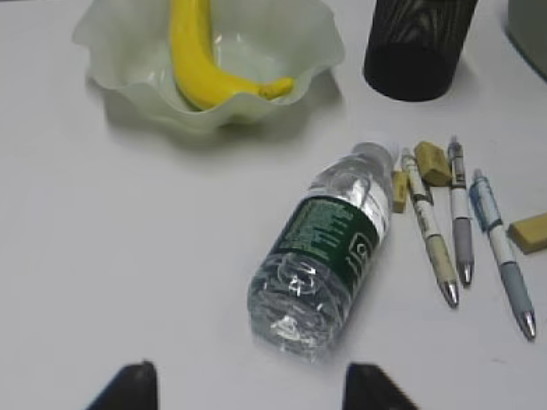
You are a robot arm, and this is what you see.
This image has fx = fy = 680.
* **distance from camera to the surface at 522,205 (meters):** 0.51
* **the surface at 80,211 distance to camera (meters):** 0.47
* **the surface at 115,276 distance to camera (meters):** 0.44
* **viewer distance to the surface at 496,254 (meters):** 0.47
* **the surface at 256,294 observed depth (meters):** 0.39
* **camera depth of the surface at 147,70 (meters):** 0.60
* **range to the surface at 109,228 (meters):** 0.46
